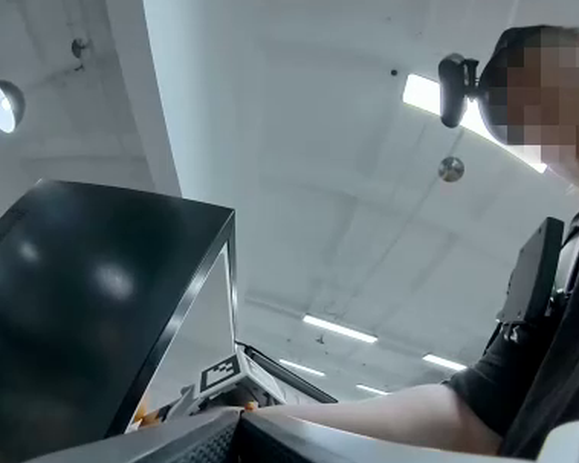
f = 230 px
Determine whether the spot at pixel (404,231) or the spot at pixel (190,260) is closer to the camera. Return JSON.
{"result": "spot at pixel (190,260)"}
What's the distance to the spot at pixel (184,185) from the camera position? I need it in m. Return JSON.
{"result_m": 1.46}
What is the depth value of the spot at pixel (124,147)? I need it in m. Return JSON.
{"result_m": 2.13}
